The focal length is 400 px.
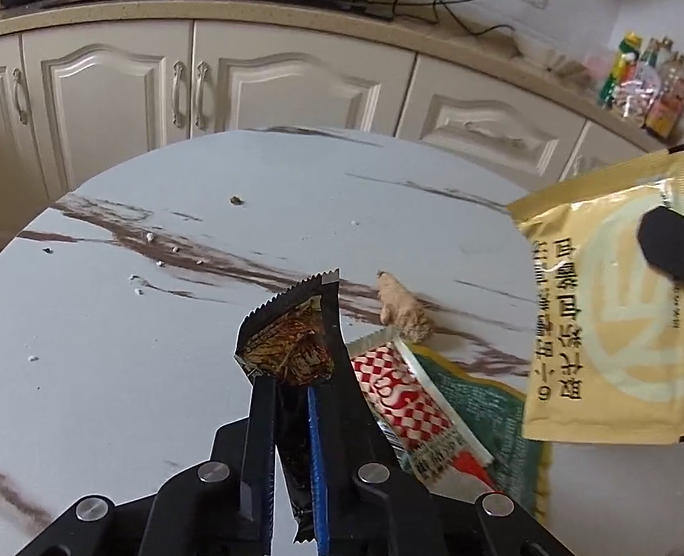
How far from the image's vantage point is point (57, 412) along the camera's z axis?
13.2 centimetres

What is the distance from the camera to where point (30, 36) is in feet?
1.577

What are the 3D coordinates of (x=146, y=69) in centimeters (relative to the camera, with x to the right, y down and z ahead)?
(-31.8, -35.8, 57.2)

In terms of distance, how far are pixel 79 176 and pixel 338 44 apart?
575 mm

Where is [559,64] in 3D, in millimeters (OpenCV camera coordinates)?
(570, -539, 839)

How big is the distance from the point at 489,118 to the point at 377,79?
0.211m

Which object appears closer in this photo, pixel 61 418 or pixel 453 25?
pixel 61 418

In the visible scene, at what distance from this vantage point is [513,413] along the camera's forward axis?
187 mm

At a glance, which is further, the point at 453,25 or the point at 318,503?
the point at 453,25

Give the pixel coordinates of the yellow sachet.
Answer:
(612,304)

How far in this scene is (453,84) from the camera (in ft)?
2.017

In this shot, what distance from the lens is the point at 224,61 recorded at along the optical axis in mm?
578

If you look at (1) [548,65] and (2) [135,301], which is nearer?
(2) [135,301]

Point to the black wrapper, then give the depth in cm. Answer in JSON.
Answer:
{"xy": [287, 348], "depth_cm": 11.4}

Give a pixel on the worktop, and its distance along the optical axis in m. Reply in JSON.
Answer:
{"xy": [80, 355], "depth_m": 0.154}

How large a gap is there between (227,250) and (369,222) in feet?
0.333

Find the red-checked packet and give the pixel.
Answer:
(401,401)

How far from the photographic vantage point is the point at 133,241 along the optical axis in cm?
21.4

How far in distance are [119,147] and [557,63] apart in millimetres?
1037

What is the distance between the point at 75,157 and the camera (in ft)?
2.215

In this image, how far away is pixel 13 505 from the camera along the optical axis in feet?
0.320
